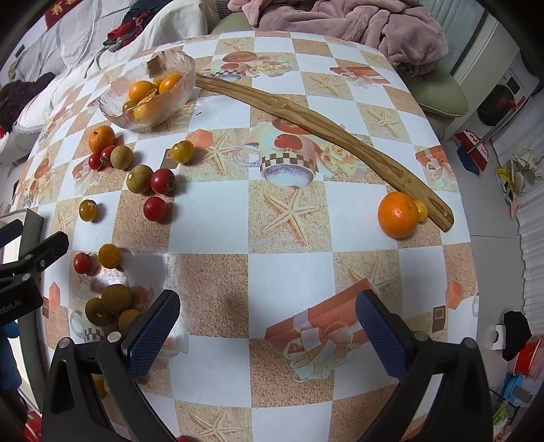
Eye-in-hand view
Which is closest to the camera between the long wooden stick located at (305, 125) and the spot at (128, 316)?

The spot at (128, 316), by the look of it.

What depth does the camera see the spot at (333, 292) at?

The camera is 15.1 centimeters from the spot at (333, 292).

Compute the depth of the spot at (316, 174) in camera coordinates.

Depth: 17.9 centimeters.

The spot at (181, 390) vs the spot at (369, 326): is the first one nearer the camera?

No

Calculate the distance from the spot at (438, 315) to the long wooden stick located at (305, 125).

I'd say 23.4 centimeters.

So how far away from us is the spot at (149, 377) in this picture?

Looks like 12.5 centimeters.

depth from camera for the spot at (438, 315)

The spot at (438, 315) sits about 14.2 centimeters away.

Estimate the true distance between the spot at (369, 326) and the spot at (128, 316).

~16.0 centimeters

